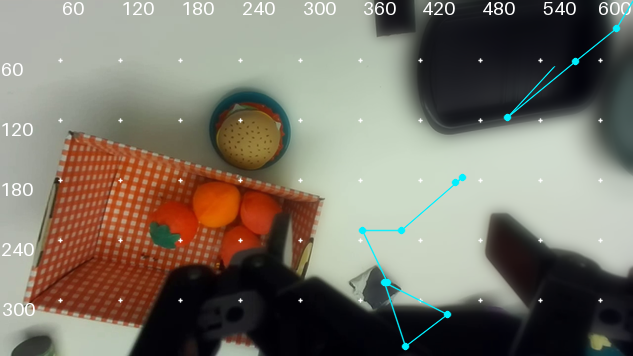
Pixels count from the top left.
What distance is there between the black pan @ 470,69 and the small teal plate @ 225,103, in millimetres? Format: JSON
{"answer_mm": 318}

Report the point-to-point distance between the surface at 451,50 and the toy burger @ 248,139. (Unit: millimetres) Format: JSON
{"answer_mm": 283}

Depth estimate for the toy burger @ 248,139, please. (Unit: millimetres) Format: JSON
{"answer_mm": 394}

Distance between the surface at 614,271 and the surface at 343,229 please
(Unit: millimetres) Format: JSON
{"answer_mm": 494}

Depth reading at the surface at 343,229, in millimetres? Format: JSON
{"answer_mm": 531}

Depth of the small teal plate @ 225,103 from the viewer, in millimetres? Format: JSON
{"answer_mm": 438}

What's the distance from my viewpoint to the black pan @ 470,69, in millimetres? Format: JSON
{"answer_mm": 475}

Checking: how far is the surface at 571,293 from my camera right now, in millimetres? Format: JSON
{"answer_mm": 92}

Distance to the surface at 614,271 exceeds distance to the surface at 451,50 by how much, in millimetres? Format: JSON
{"answer_mm": 166}

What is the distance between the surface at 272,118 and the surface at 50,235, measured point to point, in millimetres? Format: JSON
{"answer_mm": 256}

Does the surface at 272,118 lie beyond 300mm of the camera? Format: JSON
{"answer": true}

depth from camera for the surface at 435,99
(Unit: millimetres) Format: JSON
{"answer_mm": 482}

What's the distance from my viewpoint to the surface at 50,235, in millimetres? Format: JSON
{"answer_mm": 358}

